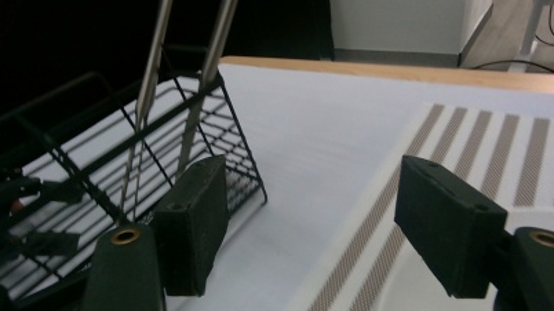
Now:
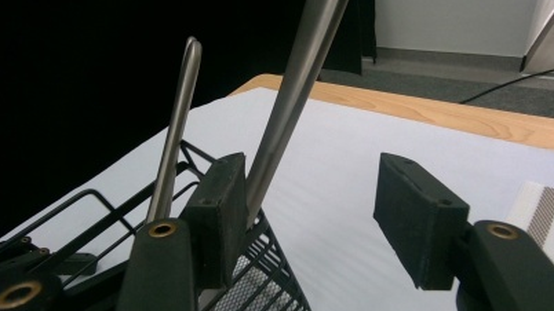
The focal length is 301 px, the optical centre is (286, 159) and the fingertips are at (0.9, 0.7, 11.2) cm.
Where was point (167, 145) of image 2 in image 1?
[151, 47]
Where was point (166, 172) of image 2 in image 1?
[150, 72]
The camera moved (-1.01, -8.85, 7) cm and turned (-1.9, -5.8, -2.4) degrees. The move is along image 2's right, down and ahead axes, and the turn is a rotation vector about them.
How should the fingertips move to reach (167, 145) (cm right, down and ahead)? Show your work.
In image 1: (151, 47)
Lens distortion: small
Corrected for the turn = (151, 47) rotated by (1.9, 5.8, 2.4) degrees = (189, 35)
Disparity in y = 35 − 145 = -110 px
Pixels from centre = 35 − 159 = -124 px
Depth = (focal length × move down − pixels from centre × move ahead) / disparity = (301 × (-8.85) − (-124) × 7) / (-110) = (-2663.85 − (-868)) / (-110) = -1795.85 / (-110) = 16.3 cm
Right of the camera = (x − centre x) × depth / focal length = (167 − 286) × 16.3 / 301 = -6.4 cm
Down from the camera = (y − centre y) × depth / focal length = (145 − 159) × 16.3 / 301 = -0.8 cm
Offset = (right, down, depth) − fingertips = (-6.4, -0.8, 16.3) − (0.9, 0.7, 11.2) = (-7.3, -1.5, 5.1) cm
Is that point where the fingertips would close? no
